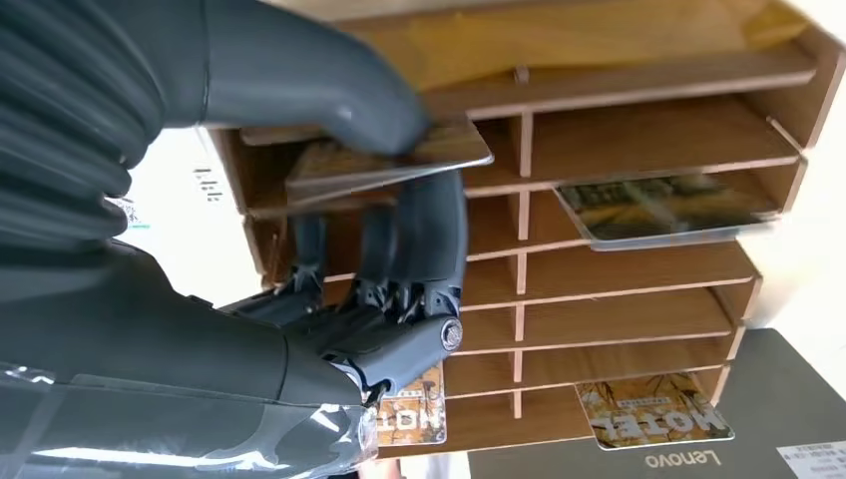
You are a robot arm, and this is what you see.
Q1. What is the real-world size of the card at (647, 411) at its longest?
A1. ~5.2 cm

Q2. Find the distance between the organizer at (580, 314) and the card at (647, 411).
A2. ~4.8 cm

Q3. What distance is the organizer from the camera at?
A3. ~19.7 cm

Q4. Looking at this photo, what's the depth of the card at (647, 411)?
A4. ~18.2 cm

